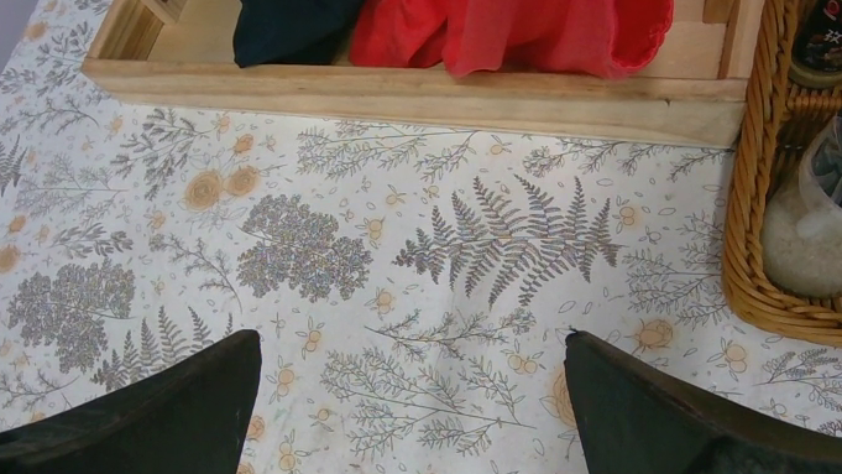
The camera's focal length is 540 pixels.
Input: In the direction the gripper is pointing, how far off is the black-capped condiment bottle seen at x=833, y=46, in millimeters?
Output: 214 mm
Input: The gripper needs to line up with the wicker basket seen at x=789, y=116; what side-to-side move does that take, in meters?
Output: right by 0.209 m
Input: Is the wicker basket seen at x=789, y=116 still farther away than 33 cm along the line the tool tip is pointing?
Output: nope
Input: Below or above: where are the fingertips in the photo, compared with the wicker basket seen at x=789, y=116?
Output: below
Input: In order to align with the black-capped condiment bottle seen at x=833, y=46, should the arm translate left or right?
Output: right
